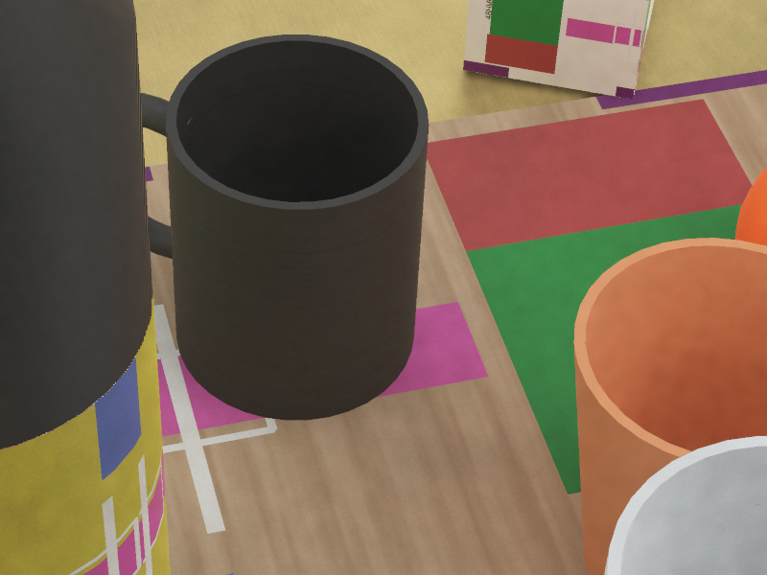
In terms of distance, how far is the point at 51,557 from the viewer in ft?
1.525

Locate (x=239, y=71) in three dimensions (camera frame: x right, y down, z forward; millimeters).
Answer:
(-43, -64, 630)

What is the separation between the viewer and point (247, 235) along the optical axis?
589 mm

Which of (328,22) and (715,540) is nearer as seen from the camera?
(715,540)

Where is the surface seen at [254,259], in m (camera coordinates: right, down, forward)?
(-0.036, -0.008, 0.595)

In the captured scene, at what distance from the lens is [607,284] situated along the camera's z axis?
562mm

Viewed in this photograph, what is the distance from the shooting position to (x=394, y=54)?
2.509ft

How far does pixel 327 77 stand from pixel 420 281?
0.083 meters

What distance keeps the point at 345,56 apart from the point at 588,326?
12.7 centimetres

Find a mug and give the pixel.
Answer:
(285, 267)

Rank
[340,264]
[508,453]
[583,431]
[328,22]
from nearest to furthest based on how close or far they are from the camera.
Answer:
[583,431]
[340,264]
[508,453]
[328,22]

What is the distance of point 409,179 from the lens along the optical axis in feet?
1.952

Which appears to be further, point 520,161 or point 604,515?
point 520,161

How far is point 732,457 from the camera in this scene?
1.625 ft

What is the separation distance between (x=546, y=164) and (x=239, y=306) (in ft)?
0.519

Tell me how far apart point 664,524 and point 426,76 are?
0.292 meters

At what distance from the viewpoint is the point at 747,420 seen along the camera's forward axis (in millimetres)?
605

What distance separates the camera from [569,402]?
65.2 cm
